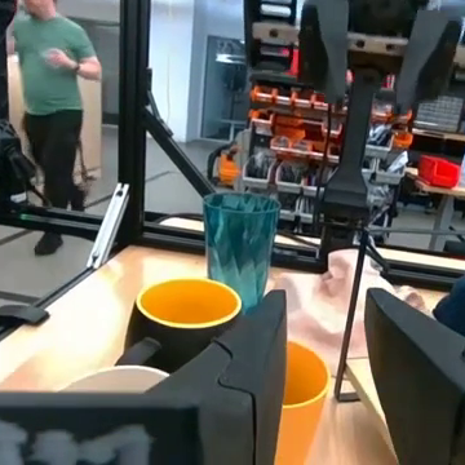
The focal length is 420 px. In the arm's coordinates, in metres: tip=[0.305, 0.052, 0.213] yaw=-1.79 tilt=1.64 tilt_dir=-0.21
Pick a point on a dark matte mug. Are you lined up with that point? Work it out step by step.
Dark matte mug: at (186, 309)
Spot straight below the gripper: below the picture
Offset right in the picture ≈ -0.087 m
Offset up in the picture ≈ 0.245 m
Picture right, in the arm's axes = (cos(yaw), sin(yaw)) = (cos(-1.79), sin(-1.79)) = (-0.217, -0.976)
Picture up, in the arm's axes = (-sin(yaw), cos(yaw)) = (0.976, -0.217)
Move = offset right × picture right + offset up × picture up = -0.087 × (-0.217, -0.976) + 0.245 × (0.976, -0.217) = (0.258, 0.032) m
New position = tip + move = (0.305, 0.052) + (0.258, 0.032) = (0.563, 0.084) m
Length of the move = √(0.258² + 0.032²) = 0.260 m
Lined up (within 0.02 m)? 0.260 ≥ 0.02, so no
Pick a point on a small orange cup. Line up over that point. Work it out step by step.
Small orange cup: at (306, 370)
Spot straight below the gripper: below the picture
Offset right in the picture ≈ 0.019 m
Offset up in the picture ≈ 0.166 m
Picture right, in the arm's axes = (cos(yaw), sin(yaw)) = (cos(-1.79), sin(-1.79)) = (-0.217, -0.976)
Picture up, in the arm's axes = (-sin(yaw), cos(yaw)) = (0.976, -0.217)
Move = offset right × picture right + offset up × picture up = 0.019 × (-0.217, -0.976) + 0.166 × (0.976, -0.217) = (0.158, -0.055) m
New position = tip + move = (0.305, 0.052) + (0.158, -0.055) = (0.463, -0.003) m
Length of the move = √(0.158² + (-0.055)²) = 0.167 m
Lined up to begin with (within 0.02 m)? 0.167 ≥ 0.02, so no
